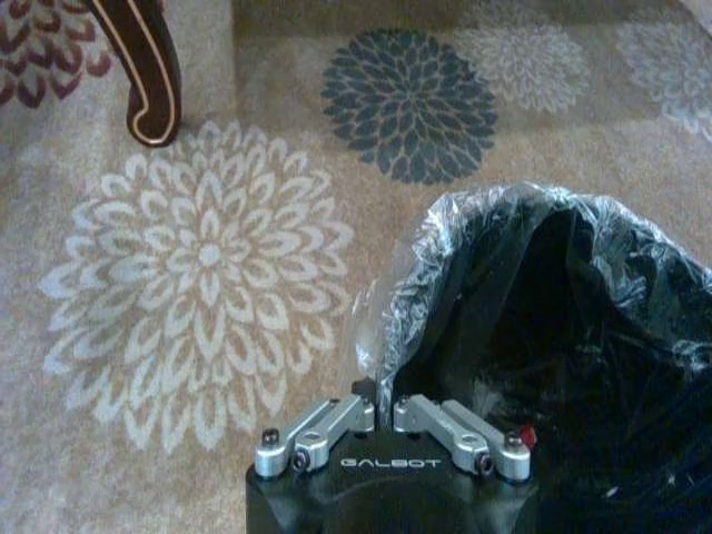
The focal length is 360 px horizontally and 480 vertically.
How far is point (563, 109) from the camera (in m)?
0.791
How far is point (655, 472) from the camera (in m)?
0.225
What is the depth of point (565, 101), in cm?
80.4
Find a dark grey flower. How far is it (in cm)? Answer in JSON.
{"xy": [412, 106], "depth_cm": 73.9}
